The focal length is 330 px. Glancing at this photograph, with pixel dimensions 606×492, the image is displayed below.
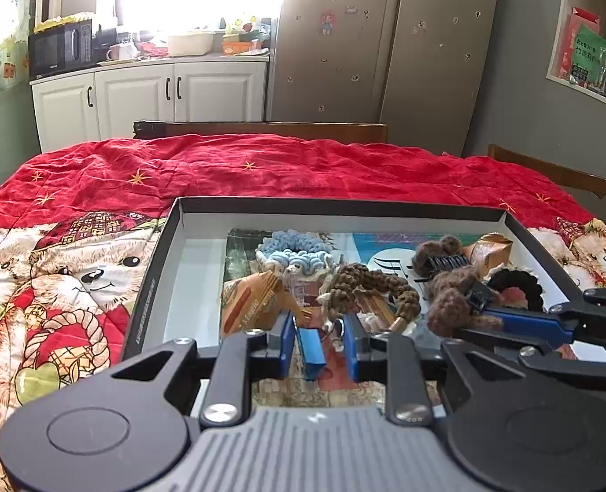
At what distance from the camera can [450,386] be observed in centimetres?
7.7

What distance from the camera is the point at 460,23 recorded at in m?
1.03

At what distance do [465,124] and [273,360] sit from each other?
1.55 m

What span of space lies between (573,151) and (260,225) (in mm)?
1190

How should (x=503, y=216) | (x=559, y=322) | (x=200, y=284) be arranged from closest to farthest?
(x=559, y=322), (x=200, y=284), (x=503, y=216)

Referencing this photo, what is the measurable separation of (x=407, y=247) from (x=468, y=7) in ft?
4.48

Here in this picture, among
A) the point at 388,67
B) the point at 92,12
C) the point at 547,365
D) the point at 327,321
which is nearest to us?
the point at 547,365

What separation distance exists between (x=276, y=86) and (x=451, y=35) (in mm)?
772

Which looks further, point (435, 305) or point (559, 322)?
point (435, 305)

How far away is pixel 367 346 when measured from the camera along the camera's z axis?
0.10m

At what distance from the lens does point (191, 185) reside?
33.9 cm

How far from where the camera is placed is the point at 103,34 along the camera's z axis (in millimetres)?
1257

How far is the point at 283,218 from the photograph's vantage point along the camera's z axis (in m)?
0.27

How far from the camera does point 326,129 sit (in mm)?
566

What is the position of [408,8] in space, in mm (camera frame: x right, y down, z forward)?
(400, -931, 984)

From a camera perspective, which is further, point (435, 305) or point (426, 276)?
point (426, 276)

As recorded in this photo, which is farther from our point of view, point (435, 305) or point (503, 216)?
point (503, 216)

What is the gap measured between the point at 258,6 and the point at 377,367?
6.601 feet

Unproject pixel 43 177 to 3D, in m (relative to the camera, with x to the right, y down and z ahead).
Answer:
(-0.356, -0.090, 0.335)

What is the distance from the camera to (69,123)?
136.9cm

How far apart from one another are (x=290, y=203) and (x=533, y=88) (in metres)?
1.31

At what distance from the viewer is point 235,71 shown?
4.603 feet

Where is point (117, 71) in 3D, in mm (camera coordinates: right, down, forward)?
(-941, -864, 1279)
